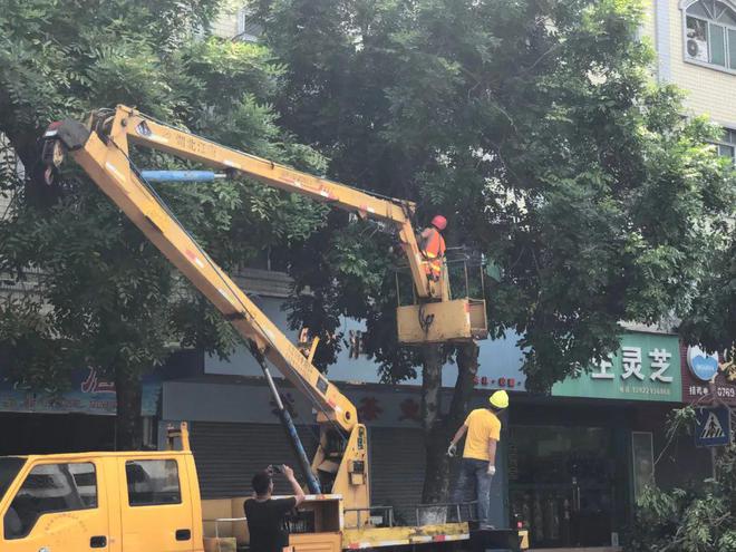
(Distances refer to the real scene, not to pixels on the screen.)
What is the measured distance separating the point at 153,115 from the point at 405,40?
12.2 feet

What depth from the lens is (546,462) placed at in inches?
827

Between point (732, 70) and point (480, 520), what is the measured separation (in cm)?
1652

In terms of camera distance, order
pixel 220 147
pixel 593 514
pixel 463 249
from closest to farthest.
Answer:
pixel 220 147
pixel 463 249
pixel 593 514

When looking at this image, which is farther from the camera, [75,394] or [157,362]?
[75,394]

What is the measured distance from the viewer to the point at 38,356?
451 inches

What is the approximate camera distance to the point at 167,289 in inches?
446

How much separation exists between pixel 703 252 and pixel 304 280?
17.5ft

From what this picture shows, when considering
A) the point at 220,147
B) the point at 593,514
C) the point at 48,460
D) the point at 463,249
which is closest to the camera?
the point at 48,460

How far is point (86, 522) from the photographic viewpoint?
8453 millimetres

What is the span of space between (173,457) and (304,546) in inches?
56.8

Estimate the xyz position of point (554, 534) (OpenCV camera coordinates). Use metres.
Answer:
(3.84, 5.31, 21.20)

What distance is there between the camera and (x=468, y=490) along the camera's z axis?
12.2 m

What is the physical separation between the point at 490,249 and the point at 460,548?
4677mm

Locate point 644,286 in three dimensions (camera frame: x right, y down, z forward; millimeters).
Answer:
(3462, 126, 12945)

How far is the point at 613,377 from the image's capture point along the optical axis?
736 inches

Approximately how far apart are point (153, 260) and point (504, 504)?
1108 cm

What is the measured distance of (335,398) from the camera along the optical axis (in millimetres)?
10812

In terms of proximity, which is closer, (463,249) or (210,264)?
(210,264)

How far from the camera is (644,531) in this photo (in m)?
16.8

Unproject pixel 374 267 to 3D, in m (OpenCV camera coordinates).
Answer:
(0.08, -0.11, 13.19)

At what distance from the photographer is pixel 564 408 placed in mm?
21281
